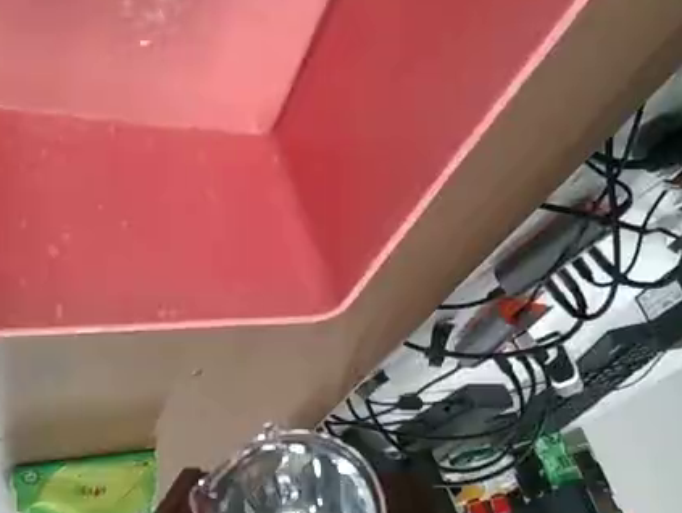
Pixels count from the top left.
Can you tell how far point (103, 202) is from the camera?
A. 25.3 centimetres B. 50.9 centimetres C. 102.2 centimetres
A

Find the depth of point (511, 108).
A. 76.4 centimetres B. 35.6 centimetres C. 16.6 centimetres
B

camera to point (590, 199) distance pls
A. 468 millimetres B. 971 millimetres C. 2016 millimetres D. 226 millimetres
A

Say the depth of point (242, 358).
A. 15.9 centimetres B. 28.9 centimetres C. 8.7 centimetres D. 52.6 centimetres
D

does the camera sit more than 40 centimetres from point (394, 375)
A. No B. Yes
B

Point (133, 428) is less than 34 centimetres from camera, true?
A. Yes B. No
B

